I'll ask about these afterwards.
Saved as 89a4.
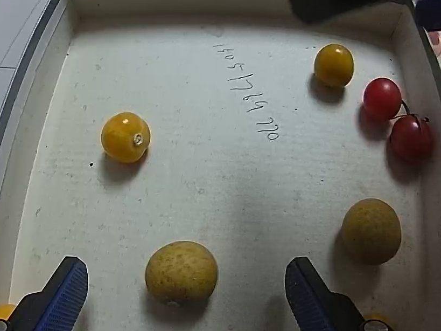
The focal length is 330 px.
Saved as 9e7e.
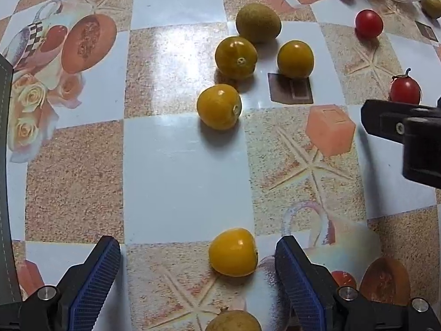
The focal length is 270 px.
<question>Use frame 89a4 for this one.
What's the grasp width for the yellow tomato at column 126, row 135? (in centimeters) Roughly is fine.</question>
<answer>2 cm</answer>
